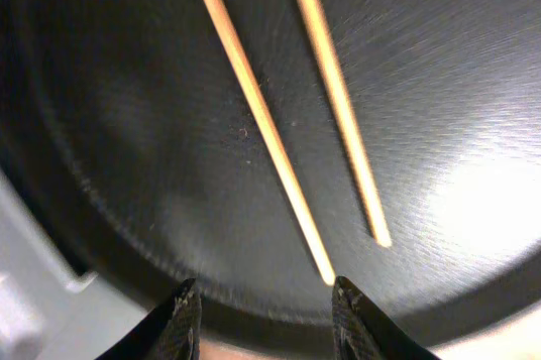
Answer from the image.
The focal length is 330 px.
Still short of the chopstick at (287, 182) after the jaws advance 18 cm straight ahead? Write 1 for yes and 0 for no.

0

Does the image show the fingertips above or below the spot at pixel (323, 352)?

above

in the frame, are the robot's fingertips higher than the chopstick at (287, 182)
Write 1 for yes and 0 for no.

0

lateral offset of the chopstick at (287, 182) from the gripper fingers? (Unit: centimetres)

1.0 right

